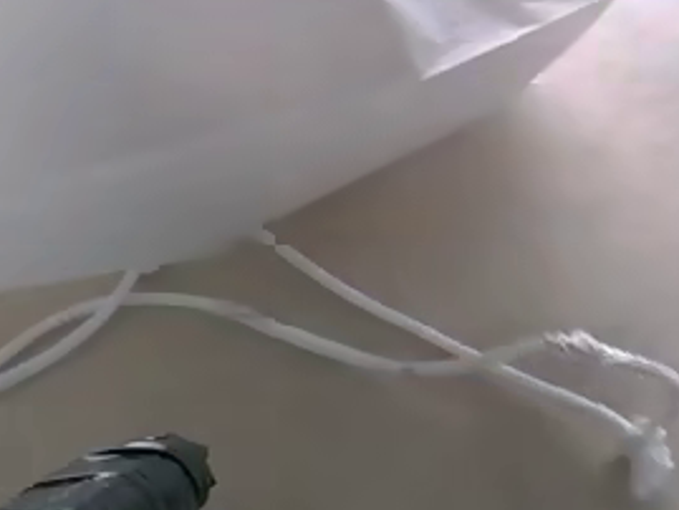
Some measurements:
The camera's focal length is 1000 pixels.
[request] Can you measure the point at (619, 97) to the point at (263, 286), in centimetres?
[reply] 11.1
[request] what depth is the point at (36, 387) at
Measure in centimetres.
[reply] 19.7
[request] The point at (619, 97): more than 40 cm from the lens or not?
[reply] No
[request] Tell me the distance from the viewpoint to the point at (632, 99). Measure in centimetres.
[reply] 25.7
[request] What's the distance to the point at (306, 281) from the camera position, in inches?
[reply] 8.3
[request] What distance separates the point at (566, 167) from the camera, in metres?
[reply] 0.237
